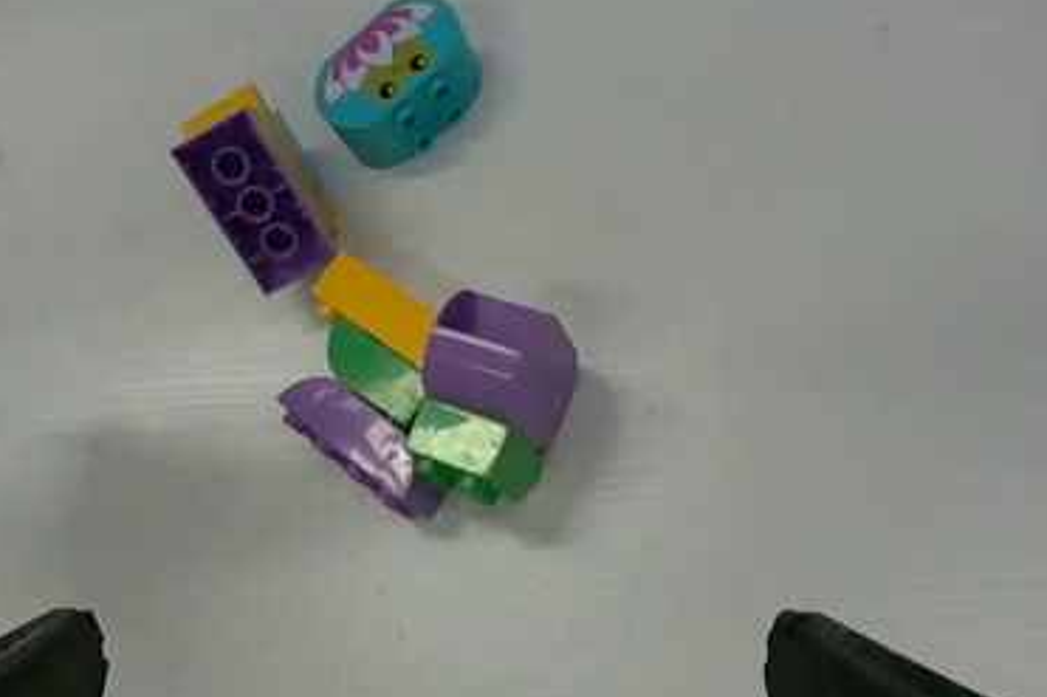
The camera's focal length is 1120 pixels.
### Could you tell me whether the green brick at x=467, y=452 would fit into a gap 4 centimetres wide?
yes

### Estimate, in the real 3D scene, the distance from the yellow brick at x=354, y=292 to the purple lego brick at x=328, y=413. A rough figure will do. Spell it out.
four centimetres

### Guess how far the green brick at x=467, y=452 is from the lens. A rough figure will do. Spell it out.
thirty-five centimetres

